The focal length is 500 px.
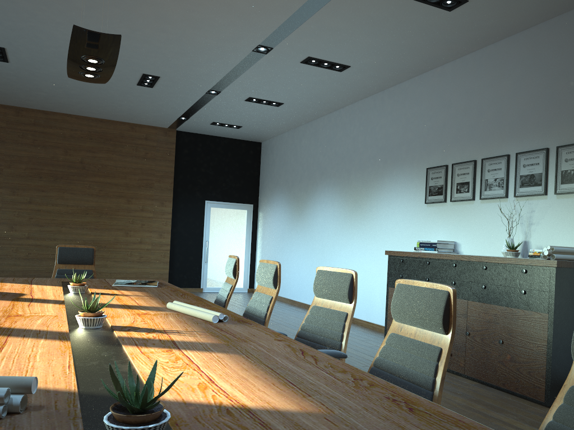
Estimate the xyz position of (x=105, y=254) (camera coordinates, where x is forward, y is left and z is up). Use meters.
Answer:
(10.65, 3.89, -0.36)

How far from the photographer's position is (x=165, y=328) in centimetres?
251

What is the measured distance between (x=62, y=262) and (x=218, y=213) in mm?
6610

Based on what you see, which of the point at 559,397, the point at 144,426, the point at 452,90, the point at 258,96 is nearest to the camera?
the point at 144,426

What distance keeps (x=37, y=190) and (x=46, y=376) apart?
31.6 ft

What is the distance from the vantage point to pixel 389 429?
50.2 inches

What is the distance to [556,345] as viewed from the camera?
4146 mm

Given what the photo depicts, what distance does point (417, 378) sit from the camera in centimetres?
208

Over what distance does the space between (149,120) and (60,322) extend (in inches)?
342

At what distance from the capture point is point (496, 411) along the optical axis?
13.1 feet

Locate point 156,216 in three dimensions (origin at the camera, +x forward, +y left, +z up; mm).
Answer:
(11095, 2925, 469)

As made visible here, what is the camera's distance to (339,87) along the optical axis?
7.67m

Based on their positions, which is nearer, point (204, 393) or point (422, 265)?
point (204, 393)

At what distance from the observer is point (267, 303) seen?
3.70 metres

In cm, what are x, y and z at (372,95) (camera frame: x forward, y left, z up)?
(799, -138, 230)

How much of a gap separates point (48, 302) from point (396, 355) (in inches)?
89.2

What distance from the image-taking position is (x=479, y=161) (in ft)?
19.3

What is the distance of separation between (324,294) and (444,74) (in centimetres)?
454

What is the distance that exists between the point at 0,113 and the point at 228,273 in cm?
779

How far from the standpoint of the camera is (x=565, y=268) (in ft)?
13.7

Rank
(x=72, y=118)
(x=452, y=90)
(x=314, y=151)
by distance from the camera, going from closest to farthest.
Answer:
(x=452, y=90), (x=314, y=151), (x=72, y=118)

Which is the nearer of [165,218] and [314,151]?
[314,151]
